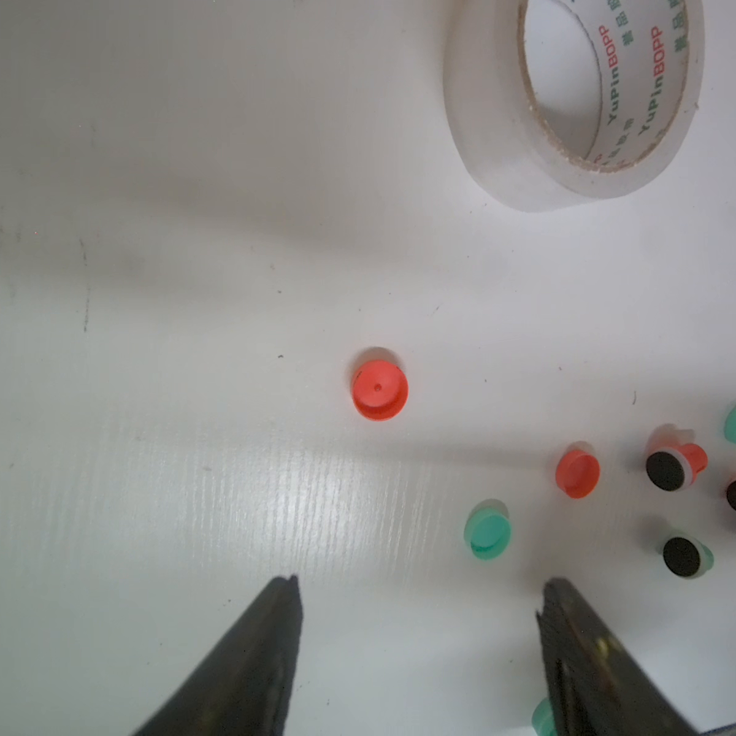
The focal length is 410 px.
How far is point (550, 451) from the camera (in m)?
0.237
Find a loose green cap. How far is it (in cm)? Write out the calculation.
Location: (488, 529)
Opposite edges: (466, 543), (509, 522)
Size in pixels = sqrt((509 - 466)^2 + (543 - 522)^2) = 48 px
Real size ≈ 2.7 cm
Depth = focal length * real size / size in pixels = 410 * 2.7 / 48 = 23.1 cm
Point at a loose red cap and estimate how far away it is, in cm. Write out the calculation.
Location: (379, 390)
Opposite edges: (351, 390), (408, 390)
Size in pixels = 408 - 351 = 57 px
Real size ≈ 2.7 cm
Depth = focal length * real size / size in pixels = 410 * 2.7 / 57 = 19.4 cm
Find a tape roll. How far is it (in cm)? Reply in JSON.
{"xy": [574, 102], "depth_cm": 20.1}
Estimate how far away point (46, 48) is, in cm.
13.4
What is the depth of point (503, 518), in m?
0.232
